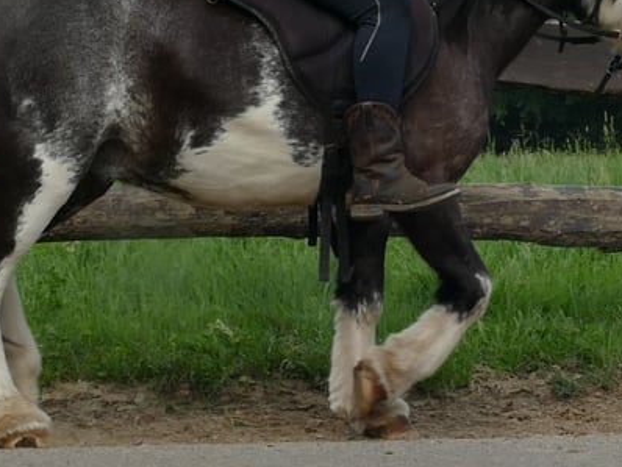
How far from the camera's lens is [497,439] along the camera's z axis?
16.2ft

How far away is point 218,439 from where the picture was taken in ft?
18.0

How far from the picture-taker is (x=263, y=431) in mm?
5642

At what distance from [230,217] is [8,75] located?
1608mm

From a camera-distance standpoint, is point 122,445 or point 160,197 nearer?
point 122,445

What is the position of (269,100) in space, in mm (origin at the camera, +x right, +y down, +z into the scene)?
(-154, -496, 5229)

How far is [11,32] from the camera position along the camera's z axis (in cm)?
512

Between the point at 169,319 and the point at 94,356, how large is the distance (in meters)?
0.57

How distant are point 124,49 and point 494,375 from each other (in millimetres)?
2318

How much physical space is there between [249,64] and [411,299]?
2.32 meters

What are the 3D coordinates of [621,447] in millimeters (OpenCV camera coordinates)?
(1031, 711, 4758)

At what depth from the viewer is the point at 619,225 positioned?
6.70m

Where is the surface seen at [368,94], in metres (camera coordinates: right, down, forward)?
(0.21, -0.51, 5.20)

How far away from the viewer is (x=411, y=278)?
24.3ft

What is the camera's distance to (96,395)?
19.7 ft

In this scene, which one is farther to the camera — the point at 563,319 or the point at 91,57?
the point at 563,319

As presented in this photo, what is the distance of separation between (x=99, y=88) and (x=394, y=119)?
3.60 ft

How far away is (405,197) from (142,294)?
2.24 meters

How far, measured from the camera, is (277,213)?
6493 millimetres

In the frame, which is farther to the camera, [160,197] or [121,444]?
[160,197]

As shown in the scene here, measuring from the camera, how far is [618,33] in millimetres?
5885
